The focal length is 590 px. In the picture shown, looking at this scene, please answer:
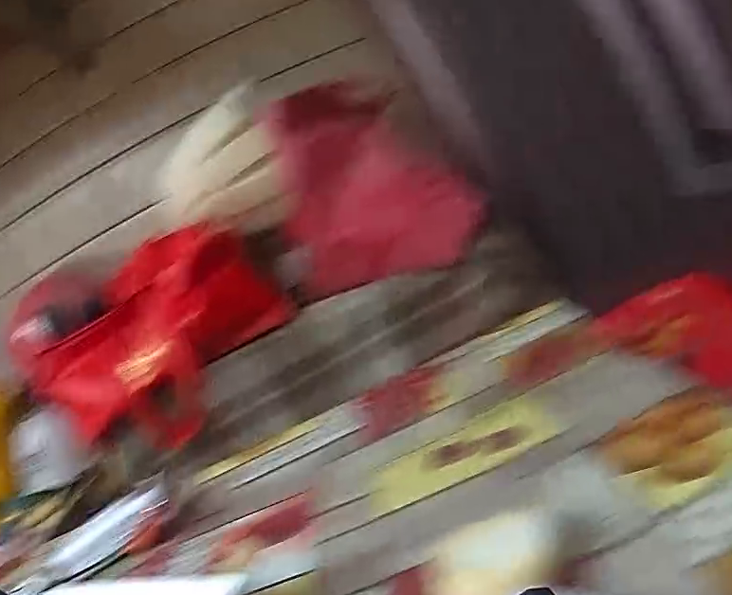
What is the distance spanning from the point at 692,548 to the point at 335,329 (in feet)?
2.12

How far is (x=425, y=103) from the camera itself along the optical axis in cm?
101.6

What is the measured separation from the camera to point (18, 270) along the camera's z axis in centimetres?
113.7

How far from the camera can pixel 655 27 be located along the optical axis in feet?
2.02

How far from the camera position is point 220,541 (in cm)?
49.8

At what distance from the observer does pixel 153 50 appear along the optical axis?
3.754 ft

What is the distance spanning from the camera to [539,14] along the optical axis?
81.7 centimetres

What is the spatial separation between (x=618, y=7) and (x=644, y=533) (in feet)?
2.23

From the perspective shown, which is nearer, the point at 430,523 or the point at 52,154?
the point at 430,523

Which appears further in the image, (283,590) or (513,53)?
(513,53)

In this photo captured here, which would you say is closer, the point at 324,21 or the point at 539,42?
the point at 539,42

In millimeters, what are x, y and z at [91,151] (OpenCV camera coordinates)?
(-569, -340, 1142)

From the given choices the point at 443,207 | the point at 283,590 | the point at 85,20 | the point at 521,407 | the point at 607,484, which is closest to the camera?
the point at 607,484

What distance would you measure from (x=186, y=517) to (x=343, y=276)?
42.3 cm

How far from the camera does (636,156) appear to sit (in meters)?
0.81

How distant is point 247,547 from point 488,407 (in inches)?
10.09

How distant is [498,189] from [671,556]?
2.490 ft

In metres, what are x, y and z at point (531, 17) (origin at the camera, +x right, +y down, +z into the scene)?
(0.269, -0.443, 0.816)

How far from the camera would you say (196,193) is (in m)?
0.92

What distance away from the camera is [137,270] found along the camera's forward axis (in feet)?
2.94

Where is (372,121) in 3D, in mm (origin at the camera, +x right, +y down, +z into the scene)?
(17, -274, 885)

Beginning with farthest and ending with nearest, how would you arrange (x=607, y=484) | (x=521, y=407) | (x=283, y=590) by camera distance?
(x=521, y=407) > (x=283, y=590) > (x=607, y=484)

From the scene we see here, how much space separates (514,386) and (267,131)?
1.695 feet
